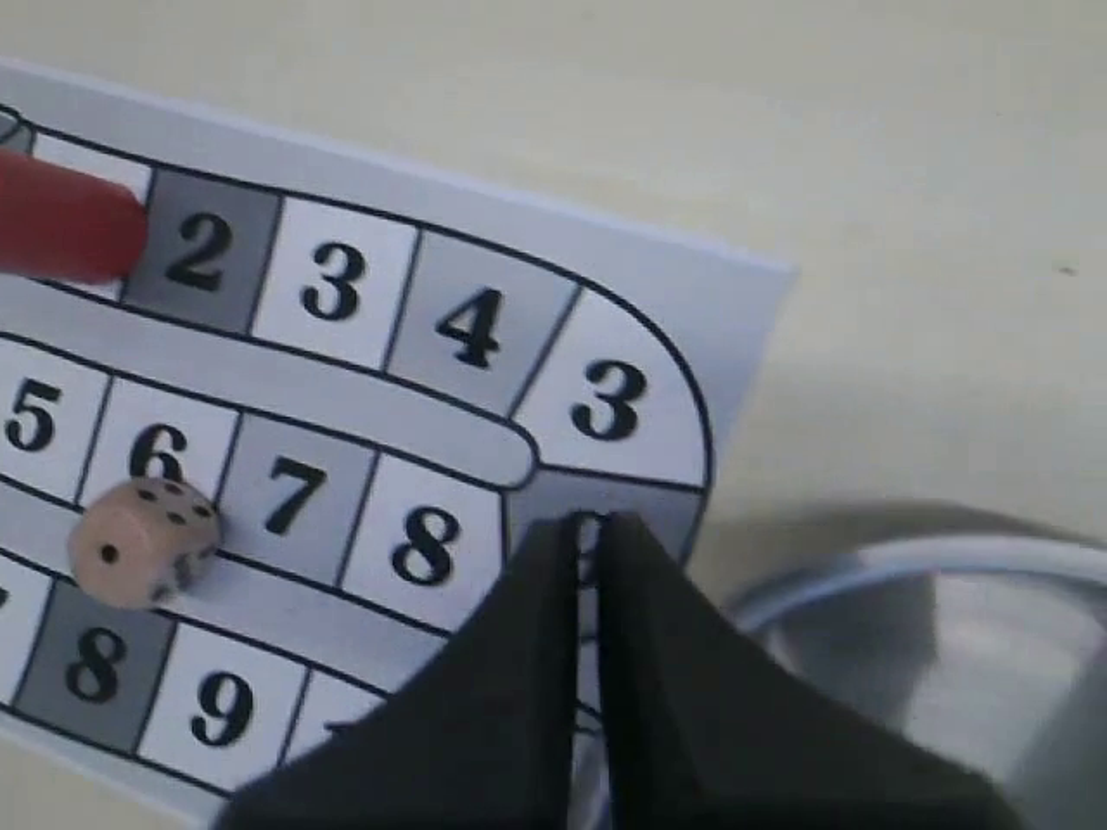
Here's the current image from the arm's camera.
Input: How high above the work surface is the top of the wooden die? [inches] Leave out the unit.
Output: 1.2
